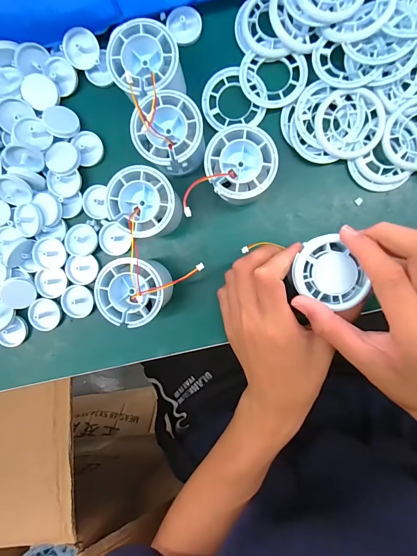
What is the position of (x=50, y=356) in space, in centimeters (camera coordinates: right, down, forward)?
(-15.7, 7.8, 32.4)

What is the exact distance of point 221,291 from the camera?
0.936 ft

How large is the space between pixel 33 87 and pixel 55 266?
0.16m

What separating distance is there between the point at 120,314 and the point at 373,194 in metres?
0.25

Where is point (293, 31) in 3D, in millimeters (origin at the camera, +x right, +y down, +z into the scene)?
(71, -205, 258)

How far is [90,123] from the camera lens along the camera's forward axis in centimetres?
30.0

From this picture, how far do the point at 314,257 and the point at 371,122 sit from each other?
0.434 feet

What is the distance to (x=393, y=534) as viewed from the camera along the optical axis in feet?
0.77

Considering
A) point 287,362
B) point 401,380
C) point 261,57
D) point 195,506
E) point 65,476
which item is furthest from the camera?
point 65,476

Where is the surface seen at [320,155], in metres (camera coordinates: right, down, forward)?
(0.100, -0.109, 0.275)

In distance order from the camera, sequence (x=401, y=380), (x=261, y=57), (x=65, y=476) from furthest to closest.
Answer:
(x=65, y=476) > (x=261, y=57) > (x=401, y=380)

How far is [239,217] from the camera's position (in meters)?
0.30

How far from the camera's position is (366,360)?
22.2 cm

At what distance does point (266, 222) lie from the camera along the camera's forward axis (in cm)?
30.1

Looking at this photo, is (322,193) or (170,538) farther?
(170,538)

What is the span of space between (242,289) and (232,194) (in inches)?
2.97

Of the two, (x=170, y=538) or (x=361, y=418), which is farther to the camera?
(x=361, y=418)

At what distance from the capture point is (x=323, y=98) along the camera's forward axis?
26.3cm

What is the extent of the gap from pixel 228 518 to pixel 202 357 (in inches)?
8.96

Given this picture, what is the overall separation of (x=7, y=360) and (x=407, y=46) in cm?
45.0

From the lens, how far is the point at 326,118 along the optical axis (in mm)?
264

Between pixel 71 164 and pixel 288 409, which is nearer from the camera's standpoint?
pixel 288 409

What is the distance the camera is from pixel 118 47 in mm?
241
